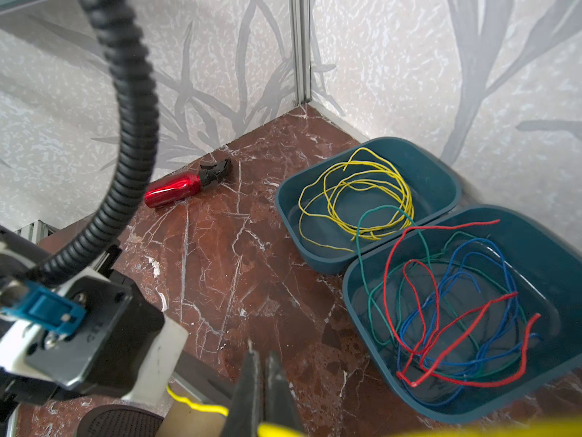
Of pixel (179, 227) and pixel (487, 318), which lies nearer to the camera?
pixel (487, 318)
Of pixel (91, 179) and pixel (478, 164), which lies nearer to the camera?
pixel (478, 164)
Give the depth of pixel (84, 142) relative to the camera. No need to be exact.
47 cm
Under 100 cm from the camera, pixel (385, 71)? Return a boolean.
true
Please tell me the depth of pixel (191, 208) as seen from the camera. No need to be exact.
48 cm
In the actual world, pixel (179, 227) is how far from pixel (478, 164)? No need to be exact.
51 cm
